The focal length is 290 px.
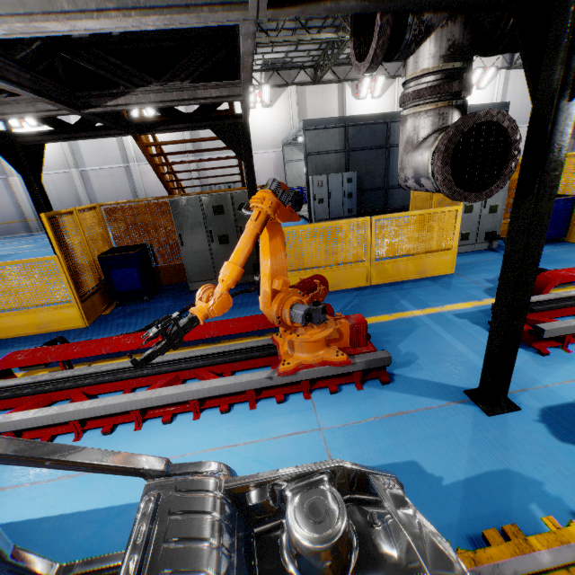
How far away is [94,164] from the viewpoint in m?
20.5

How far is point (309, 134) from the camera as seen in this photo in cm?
1295

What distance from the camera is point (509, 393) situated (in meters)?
3.19

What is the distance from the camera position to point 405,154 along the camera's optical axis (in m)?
2.41

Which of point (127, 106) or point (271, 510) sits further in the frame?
point (127, 106)

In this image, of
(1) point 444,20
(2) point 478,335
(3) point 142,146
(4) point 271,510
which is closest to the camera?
(4) point 271,510

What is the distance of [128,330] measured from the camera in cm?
552

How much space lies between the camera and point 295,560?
4.33 ft

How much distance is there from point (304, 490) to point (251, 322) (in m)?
2.72

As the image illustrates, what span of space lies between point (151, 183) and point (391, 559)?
24.4m

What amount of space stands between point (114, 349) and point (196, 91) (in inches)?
136

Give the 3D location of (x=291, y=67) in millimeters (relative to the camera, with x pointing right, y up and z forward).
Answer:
(281, 15269, 19984)

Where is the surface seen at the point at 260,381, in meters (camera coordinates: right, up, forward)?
(-0.30, -1.07, 3.27)

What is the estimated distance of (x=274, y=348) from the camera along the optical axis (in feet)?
13.2

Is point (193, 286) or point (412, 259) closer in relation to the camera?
point (412, 259)

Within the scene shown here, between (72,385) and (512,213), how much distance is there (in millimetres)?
5118

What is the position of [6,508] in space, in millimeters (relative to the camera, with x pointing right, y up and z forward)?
(-2489, -1963, 2549)

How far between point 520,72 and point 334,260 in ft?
92.8

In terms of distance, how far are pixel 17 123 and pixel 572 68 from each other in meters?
27.3

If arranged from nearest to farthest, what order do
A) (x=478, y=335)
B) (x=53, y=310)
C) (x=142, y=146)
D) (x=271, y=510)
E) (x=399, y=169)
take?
(x=271, y=510) → (x=399, y=169) → (x=478, y=335) → (x=53, y=310) → (x=142, y=146)

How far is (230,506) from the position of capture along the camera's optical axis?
1286mm

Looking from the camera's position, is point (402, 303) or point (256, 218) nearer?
point (256, 218)

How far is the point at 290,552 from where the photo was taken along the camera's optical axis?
53.2 inches
